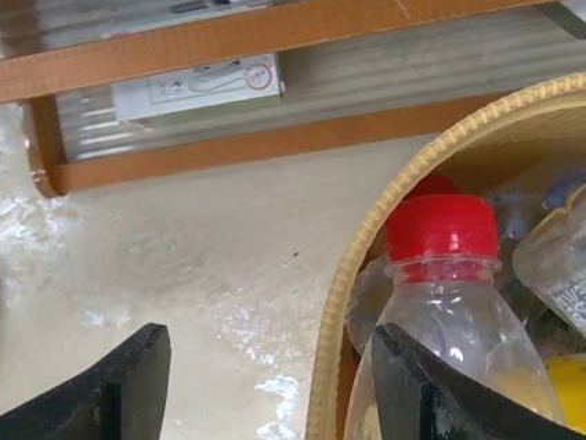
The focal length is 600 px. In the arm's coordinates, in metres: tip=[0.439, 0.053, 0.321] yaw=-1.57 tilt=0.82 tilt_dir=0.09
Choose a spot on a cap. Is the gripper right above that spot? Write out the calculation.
Cap: pixel (438, 223)
Going straight down, the gripper lands at: (316, 259)
Error right in the image ~ 0.045 m
Error up in the image ~ 0.028 m
Image right, in the arm's axes = (cos(yaw), sin(yaw)) = (cos(-1.57), sin(-1.57)) = (0.001, -1.000)
Image up, in the arm's axes = (-sin(yaw), cos(yaw)) = (1.000, 0.001)
Move = error right * image right + error up * image up = 0.045 * (0.001, -1.000) + 0.028 * (1.000, 0.001) = (0.028, -0.045) m
Target = tip + move = (0.439, 0.053) + (0.028, -0.045) = (0.467, 0.008) m
Length of the move = sqrt(0.028**2 + (-0.045)**2) = 0.053 m
Lined up (within 0.02 m)? 0.053 >= 0.02, so no
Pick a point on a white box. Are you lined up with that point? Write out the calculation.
White box: pixel (230, 85)
Going straight down, the gripper lands at: (316, 259)
Error right in the image ~ -0.053 m
Error up in the image ~ 0.116 m
Image right, in the arm's axes = (cos(yaw), sin(yaw)) = (cos(-1.57), sin(-1.57)) = (0.001, -1.000)
Image up, in the arm's axes = (-sin(yaw), cos(yaw)) = (1.000, 0.001)
Move = error right * image right + error up * image up = -0.053 * (0.001, -1.000) + 0.116 * (1.000, 0.001) = (0.116, 0.053) m
Target = tip + move = (0.439, 0.053) + (0.116, 0.053) = (0.555, 0.106) m
Length of the move = sqrt(0.116**2 + 0.053**2) = 0.128 m
Lined up (within 0.02 m)? 0.128 >= 0.02, so no
